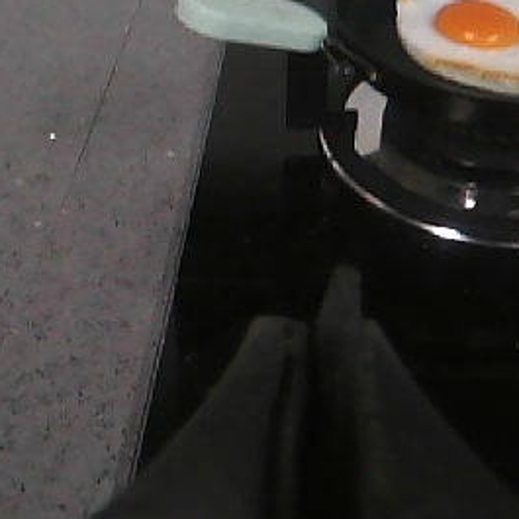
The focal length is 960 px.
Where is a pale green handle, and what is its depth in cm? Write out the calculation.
Pixel: (226, 14)
Edge pixels: (176, 3), (326, 34)
Apparent span = sqrt((326 - 176)^2 + (34 - 3)^2) = 153 px
Physical span: about 6.1 cm
Depth = focal length * physical span / apparent span = 960 * 6.1 / 153 = 38.3 cm
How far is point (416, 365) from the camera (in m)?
0.38
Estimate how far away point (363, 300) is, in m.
0.41
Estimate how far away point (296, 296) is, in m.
0.41
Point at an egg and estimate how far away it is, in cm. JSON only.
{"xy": [494, 36], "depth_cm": 44.2}
